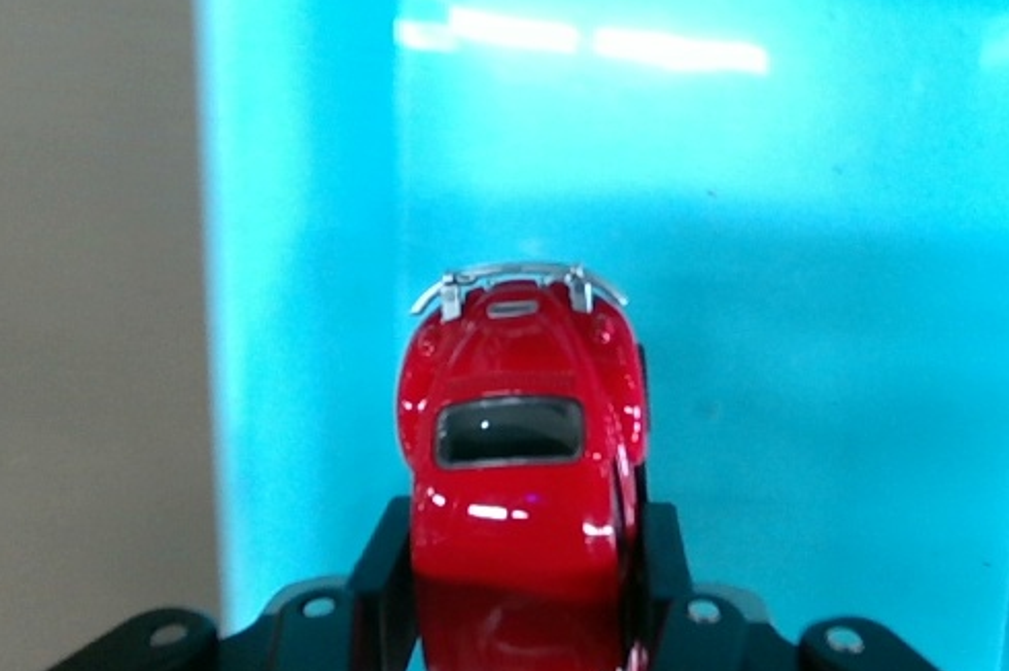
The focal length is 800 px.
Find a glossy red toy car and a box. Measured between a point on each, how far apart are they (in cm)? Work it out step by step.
Glossy red toy car: pixel (524, 410), depth ~ 12.9 cm
Box: pixel (865, 75), depth ~ 25.2 cm
Difference in the image plane ~ 12.8 cm
Depth difference = 25.2 - 12.9 = 12.3 cm
Straight-line distance = sqrt(difference in the image plane**2 + depth difference**2) = sqrt(12.8**2 + 12.3**2) = 17.8 cm
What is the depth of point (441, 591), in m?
0.125
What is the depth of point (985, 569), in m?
0.274
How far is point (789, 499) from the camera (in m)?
0.276
